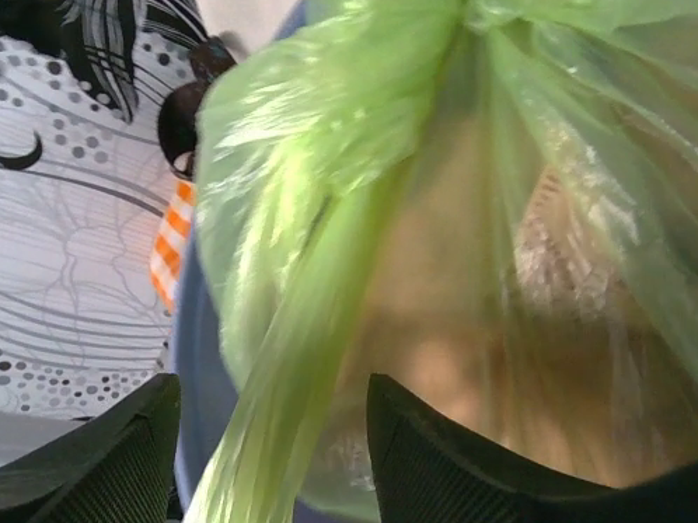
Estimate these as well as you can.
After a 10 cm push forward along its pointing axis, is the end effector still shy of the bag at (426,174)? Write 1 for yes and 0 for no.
0
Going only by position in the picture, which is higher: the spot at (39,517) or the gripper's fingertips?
the gripper's fingertips
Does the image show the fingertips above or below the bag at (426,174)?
below
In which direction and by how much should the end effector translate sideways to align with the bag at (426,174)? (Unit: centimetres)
4.8 right
